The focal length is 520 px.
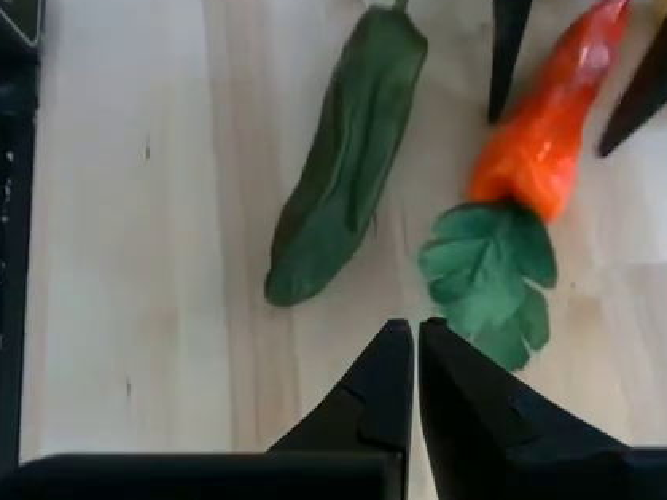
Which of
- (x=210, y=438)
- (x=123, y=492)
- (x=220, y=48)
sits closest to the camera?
(x=123, y=492)

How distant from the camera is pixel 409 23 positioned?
0.199m

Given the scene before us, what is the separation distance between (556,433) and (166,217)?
0.175 m

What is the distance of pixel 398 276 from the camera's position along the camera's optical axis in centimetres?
20.7

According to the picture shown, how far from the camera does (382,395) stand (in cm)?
7.1

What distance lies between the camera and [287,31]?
0.233 metres

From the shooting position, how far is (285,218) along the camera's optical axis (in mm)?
197

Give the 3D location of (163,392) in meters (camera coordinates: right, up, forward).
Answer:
(-0.060, -0.051, 0.188)

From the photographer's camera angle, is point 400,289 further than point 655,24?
No

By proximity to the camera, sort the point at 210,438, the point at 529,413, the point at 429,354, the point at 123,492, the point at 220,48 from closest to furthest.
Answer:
1. the point at 123,492
2. the point at 529,413
3. the point at 429,354
4. the point at 210,438
5. the point at 220,48

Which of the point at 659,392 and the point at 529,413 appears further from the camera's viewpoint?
the point at 659,392

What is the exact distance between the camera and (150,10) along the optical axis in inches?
9.00

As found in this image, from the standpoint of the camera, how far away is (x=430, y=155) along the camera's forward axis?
0.733 ft

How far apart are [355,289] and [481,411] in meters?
0.139

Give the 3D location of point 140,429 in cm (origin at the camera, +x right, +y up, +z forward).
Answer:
(-6.7, -6.3, 18.4)

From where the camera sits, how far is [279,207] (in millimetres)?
211

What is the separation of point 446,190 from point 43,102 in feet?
0.541

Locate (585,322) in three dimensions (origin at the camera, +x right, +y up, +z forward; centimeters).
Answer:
(10.5, -3.0, 20.8)

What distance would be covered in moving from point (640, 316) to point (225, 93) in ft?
0.655

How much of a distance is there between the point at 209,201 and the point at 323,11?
0.103 metres

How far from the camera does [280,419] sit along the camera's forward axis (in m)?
0.189

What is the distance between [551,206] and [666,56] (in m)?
0.065

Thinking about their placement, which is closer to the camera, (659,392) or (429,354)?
(429,354)
